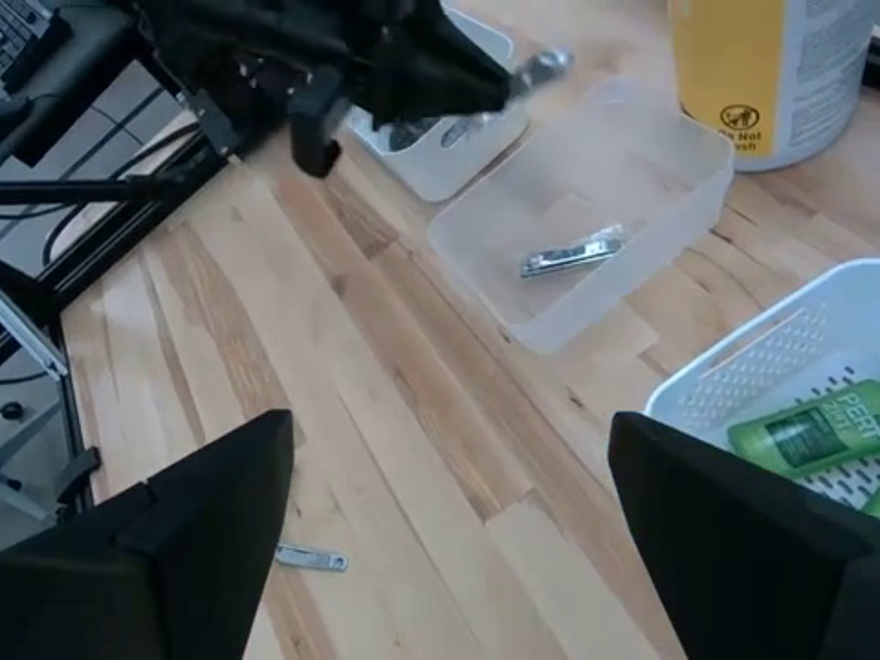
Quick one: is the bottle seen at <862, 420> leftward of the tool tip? no
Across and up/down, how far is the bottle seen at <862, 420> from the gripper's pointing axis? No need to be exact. 23 centimetres to the right and 9 centimetres down
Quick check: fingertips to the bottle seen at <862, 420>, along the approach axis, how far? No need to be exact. 18 centimetres
